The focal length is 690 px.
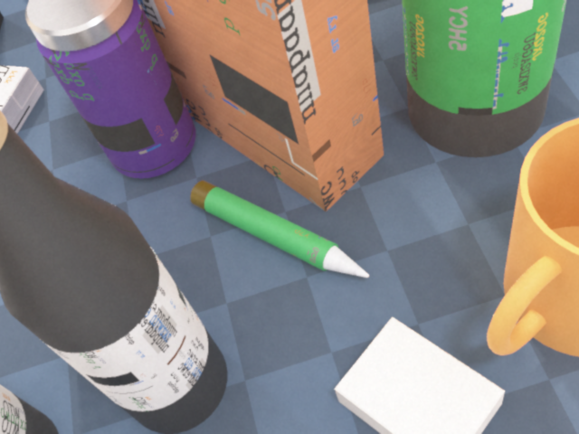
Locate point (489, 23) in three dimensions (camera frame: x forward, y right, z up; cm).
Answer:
(34.6, 10.1, 9.7)

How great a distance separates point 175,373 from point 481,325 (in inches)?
6.60

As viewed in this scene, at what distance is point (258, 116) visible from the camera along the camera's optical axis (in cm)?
40.3

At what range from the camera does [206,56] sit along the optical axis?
39.6 centimetres

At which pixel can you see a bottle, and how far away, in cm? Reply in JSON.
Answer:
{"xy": [64, 258], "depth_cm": 24.3}

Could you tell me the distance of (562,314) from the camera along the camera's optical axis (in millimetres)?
327

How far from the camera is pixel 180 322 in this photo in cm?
31.3

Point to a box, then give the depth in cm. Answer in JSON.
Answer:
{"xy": [416, 387], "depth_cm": 34.0}

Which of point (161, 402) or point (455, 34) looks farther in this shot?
point (455, 34)

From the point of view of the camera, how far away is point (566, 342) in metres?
0.35

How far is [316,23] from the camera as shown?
0.33 meters

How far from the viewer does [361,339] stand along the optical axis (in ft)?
1.25

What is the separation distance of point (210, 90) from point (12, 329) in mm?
195

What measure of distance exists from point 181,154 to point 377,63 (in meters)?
0.16

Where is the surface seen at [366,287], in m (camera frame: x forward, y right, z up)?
(0.400, 0.045, -0.041)

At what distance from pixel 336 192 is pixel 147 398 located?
175mm

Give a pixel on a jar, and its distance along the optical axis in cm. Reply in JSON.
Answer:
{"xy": [116, 80], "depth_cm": 39.5}

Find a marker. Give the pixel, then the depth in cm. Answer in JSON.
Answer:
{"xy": [273, 229], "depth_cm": 41.3}

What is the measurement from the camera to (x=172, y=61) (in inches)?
17.47
